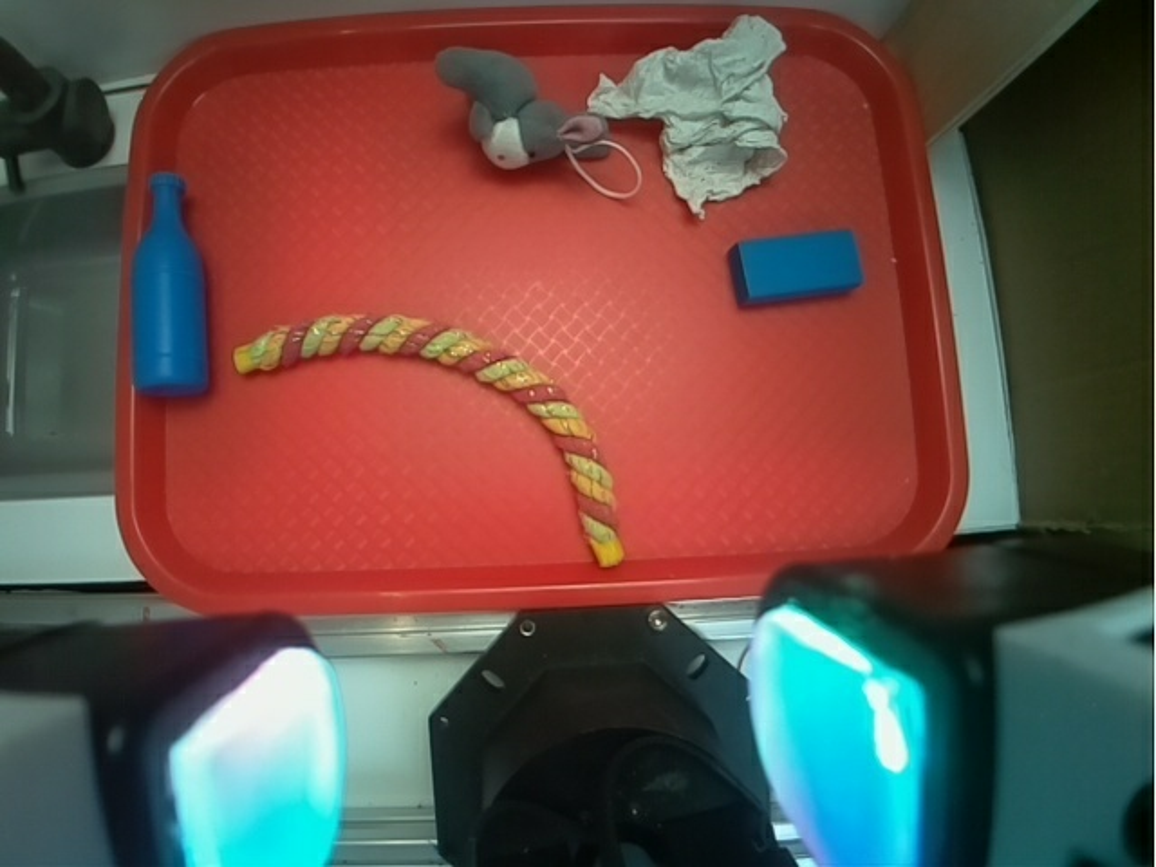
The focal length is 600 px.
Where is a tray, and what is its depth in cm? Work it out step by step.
Location: (781, 434)
Edge pixels: (121, 322), (946, 293)
Size in the image = √((946 - 121)² + (322 - 293)²) = 826 px
Physical size ≈ 40.8 cm
Depth = focal length · physical size / size in the image = 600 · 40.8 / 826 = 29.6 cm
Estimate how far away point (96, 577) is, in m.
0.29
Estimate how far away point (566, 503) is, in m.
0.29
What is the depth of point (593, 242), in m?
0.30
